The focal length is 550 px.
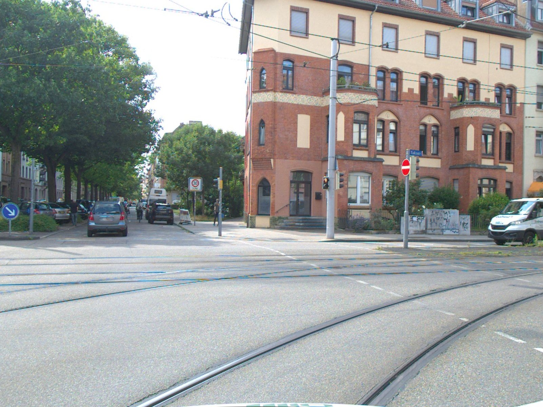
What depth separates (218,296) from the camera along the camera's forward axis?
29.3 ft

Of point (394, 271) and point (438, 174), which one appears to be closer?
point (394, 271)

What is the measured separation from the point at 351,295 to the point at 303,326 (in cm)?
266

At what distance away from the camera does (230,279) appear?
11.1 m

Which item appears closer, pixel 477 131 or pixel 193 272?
pixel 193 272

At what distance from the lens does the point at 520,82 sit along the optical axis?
43.1m

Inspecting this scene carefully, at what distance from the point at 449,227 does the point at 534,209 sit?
5970 millimetres

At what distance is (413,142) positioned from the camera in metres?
38.9

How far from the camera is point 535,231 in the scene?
25766mm

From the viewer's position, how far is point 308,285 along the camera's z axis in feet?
34.2

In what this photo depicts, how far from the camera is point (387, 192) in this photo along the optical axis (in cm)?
3693

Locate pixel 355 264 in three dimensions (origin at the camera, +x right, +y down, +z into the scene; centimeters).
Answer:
(224, 155, 1470)

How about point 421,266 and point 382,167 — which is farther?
point 382,167

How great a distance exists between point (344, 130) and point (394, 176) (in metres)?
6.23

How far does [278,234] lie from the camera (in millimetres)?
29044

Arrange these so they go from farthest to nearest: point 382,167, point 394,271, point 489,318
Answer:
point 382,167, point 394,271, point 489,318

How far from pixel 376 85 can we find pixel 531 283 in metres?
27.6

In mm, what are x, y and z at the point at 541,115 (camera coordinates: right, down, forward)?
(21408, -6656, 43872)

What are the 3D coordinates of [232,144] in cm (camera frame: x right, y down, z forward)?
(-456, -662, 6455)

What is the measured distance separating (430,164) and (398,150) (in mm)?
2923

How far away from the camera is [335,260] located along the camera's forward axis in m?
15.6

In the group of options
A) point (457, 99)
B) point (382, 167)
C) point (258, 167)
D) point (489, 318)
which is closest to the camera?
point (489, 318)

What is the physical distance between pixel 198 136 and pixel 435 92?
79.2 feet
